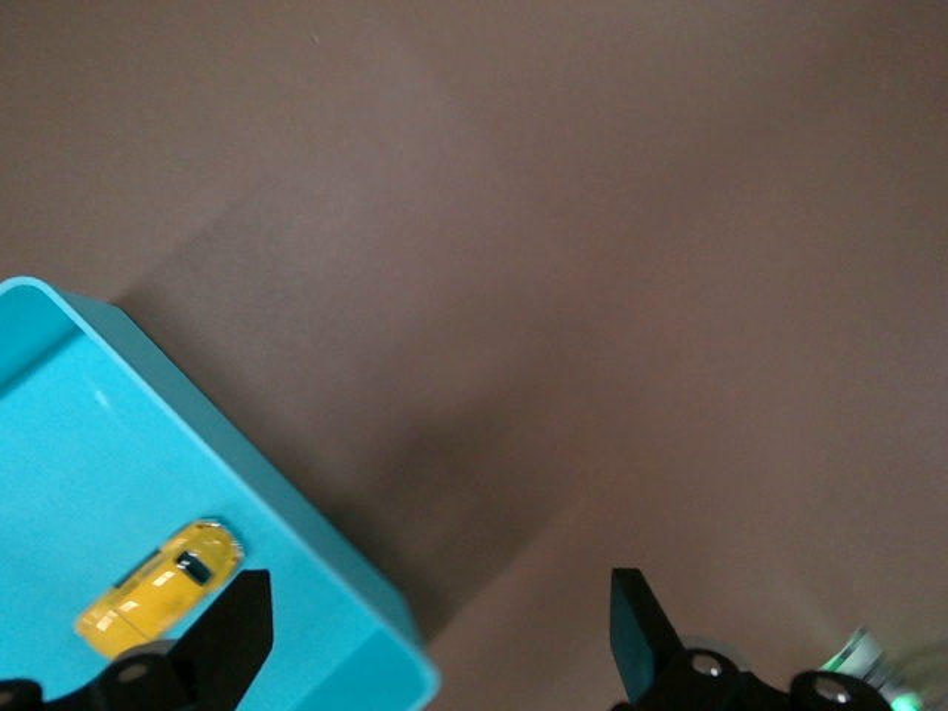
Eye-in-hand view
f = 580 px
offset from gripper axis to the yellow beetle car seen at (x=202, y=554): left 17 cm, down 8 cm
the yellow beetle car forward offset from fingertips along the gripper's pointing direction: 21 cm
